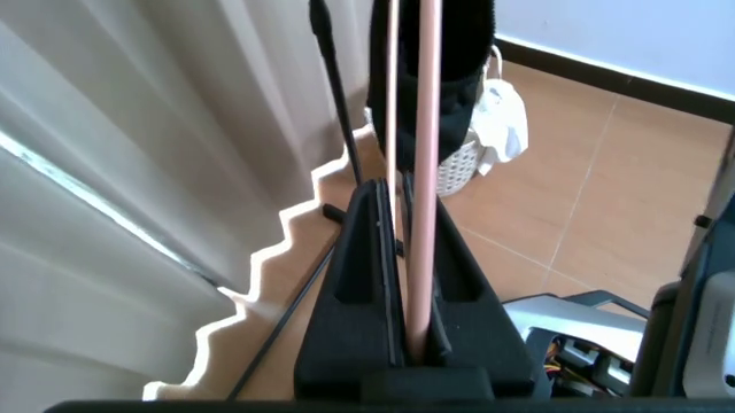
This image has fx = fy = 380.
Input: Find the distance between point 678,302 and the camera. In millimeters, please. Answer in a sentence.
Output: Along the camera's viewing axis, point 678,302 is 325 mm out.
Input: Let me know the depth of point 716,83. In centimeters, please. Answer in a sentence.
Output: Seen from the camera, point 716,83 lies at a depth of 129.8 cm.
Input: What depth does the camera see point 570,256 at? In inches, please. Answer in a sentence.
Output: The camera is separated from point 570,256 by 46.0 in.
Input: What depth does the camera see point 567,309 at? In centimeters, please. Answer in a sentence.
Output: The depth of point 567,309 is 83.8 cm.
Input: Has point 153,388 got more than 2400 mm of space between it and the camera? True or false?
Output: false
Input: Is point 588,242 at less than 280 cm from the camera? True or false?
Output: true
